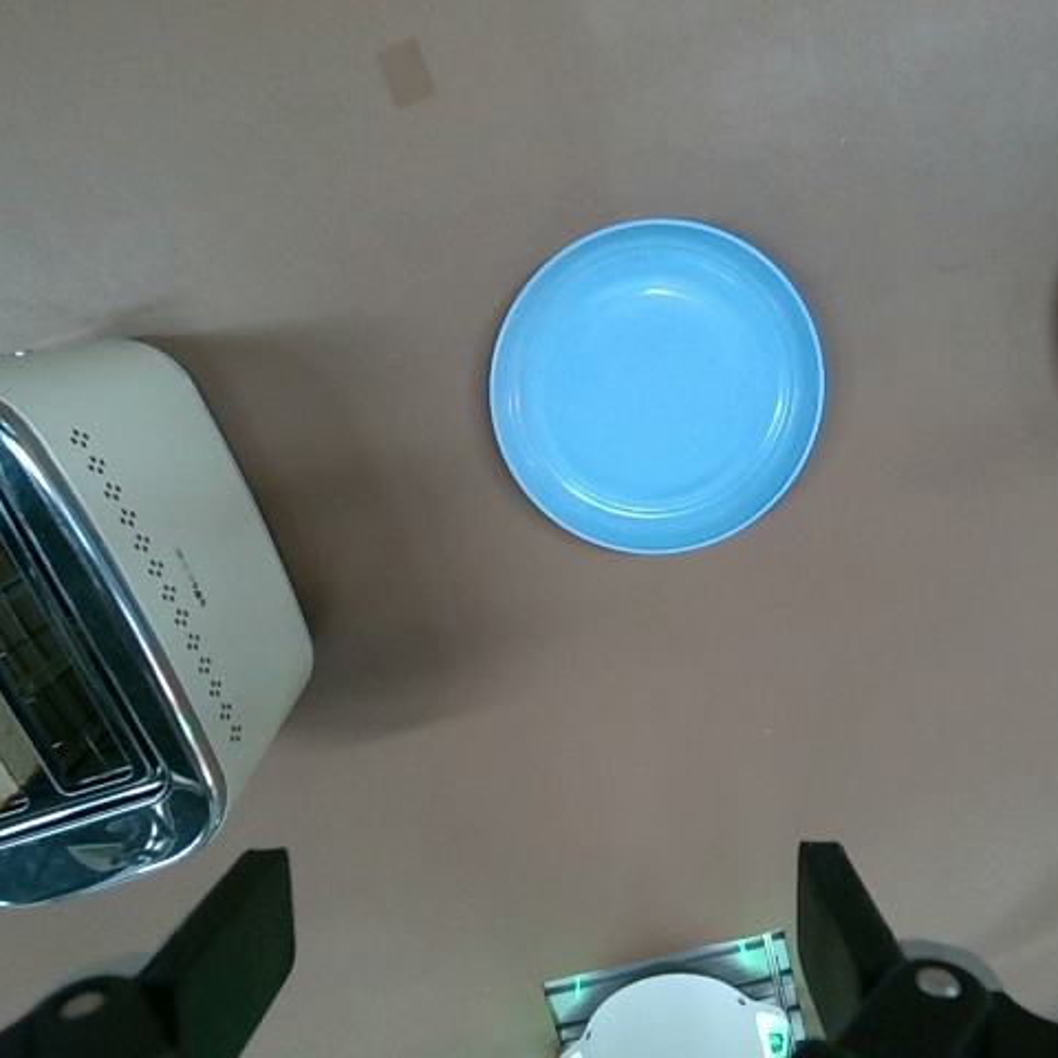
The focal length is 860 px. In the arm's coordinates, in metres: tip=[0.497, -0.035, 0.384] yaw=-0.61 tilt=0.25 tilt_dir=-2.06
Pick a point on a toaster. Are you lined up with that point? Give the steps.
Toaster: pixel (80, 530)
Going straight down, the gripper lands at: (565, 435)
Gap right in the picture ≈ -0.203 m
Gap up in the picture ≈ 0.003 m
Picture right, in the arm's axes = (cos(yaw), sin(yaw)) = (cos(-0.61), sin(-0.61)) = (0.820, -0.573)
Picture up, in the arm's axes = (-sin(yaw), cos(yaw)) = (0.573, 0.820)
Move = gap right · picture right + gap up · picture up = -0.203 · (0.820, -0.573) + 0.003 · (0.573, 0.820) = (-0.165, 0.119) m
New position = tip + move = (0.497, -0.035) + (-0.165, 0.119) = (0.332, 0.084) m
Length of the move = √((-0.165)² + 0.119²) = 0.203 m
Lined up (within 0.02 m)? 0.203 ≥ 0.02, so no
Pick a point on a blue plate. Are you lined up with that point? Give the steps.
Blue plate: pixel (657, 358)
Going straight down, the gripper lands at: (565, 435)
Gap right in the picture ≈ 0.057 m
Gap up in the picture ≈ 0.045 m
Picture right, in the arm's axes = (cos(yaw), sin(yaw)) = (cos(-0.61), sin(-0.61)) = (0.820, -0.573)
Picture up, in the arm's axes = (-sin(yaw), cos(yaw)) = (0.573, 0.820)
Move = gap right · picture right + gap up · picture up = 0.057 · (0.820, -0.573) + 0.045 · (0.573, 0.820) = (0.073, 0.004) m
New position = tip + move = (0.497, -0.035) + (0.073, 0.004) = (0.570, -0.031) m
Length of the move = √(0.073² + 0.004²) = 0.073 m
Lined up (within 0.02 m)? 0.073 ≥ 0.02, so no
